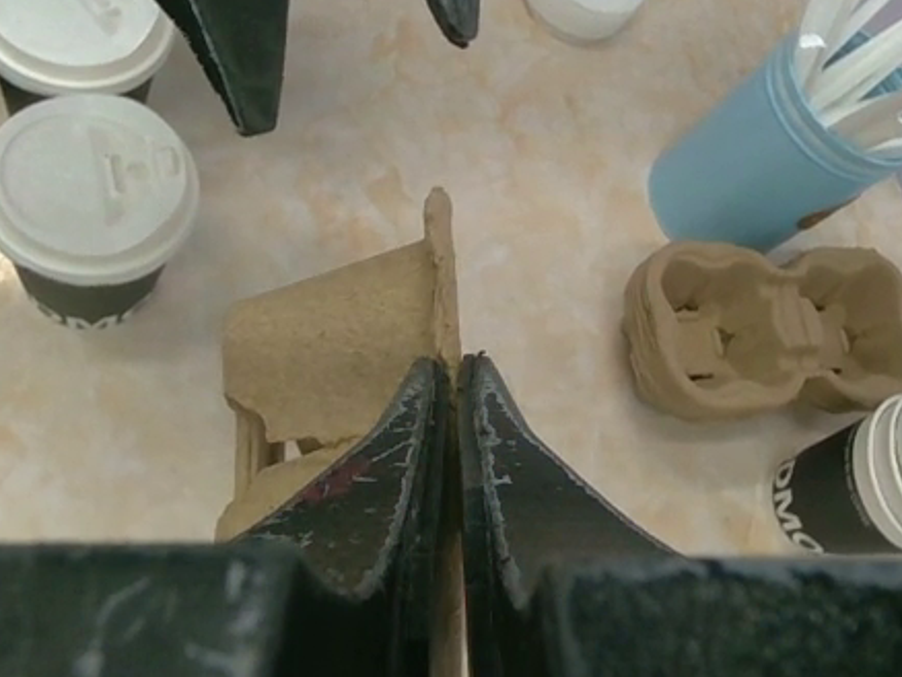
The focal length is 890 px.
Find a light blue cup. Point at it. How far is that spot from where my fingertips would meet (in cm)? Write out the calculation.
Where the fingertips would meet: pixel (456, 378), depth ≈ 14.9 cm
Light blue cup: pixel (760, 171), depth ≈ 55.6 cm
Ahead = object depth - fingertip depth = 55.6 - 14.9 = 40.7 cm
Right of the fingertips ≈ 17.9 cm
Down from the fingertips ≈ -7.3 cm
Straight-line distance = √(ahead² + right² + down²) = √(40.7² + 17.9² + (-7.3)²) = 45.1 cm
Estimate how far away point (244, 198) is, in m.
0.528
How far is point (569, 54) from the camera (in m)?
0.677
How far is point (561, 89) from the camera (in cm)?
65.9
